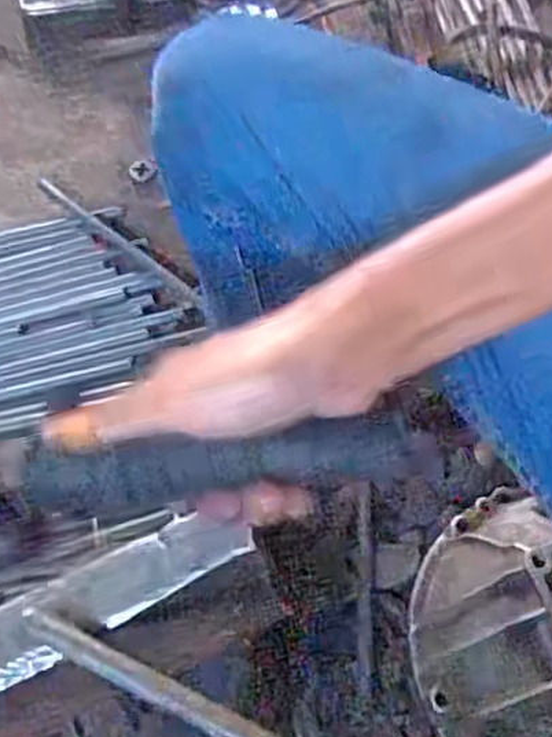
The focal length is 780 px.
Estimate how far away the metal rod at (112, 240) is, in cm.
102.7
